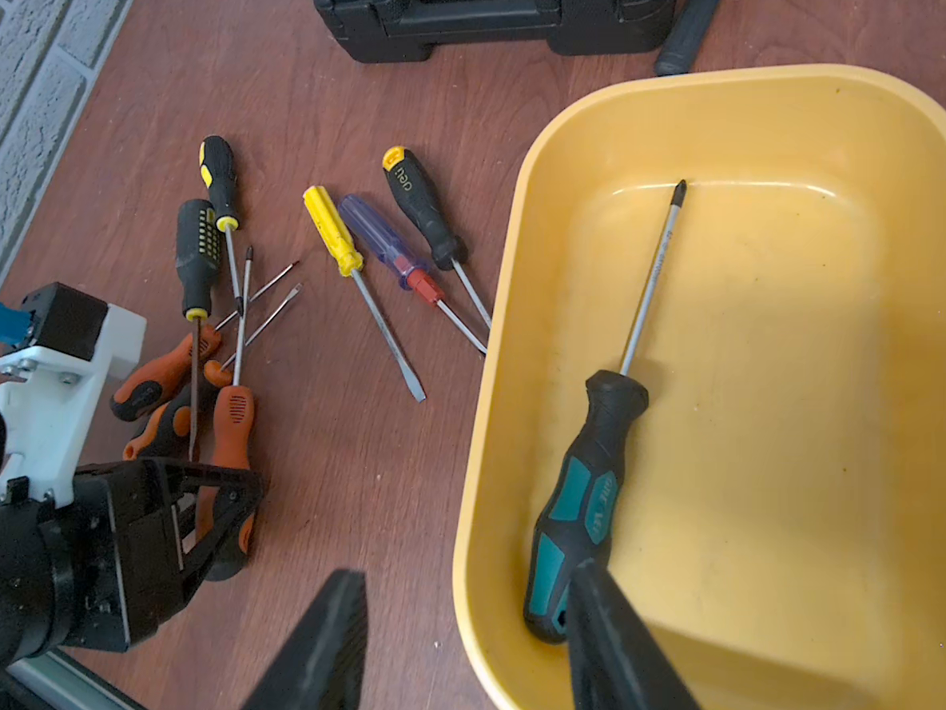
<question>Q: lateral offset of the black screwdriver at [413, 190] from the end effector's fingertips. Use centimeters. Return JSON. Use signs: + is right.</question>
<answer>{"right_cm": -3.9}</answer>
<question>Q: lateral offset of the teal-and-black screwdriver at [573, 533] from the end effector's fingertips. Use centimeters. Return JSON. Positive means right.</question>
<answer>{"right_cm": 4.0}</answer>
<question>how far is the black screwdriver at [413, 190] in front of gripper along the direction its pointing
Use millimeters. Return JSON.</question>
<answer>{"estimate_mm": 262}</answer>
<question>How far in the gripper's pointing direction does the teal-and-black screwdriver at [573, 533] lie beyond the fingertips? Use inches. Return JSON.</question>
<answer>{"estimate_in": 3.7}</answer>
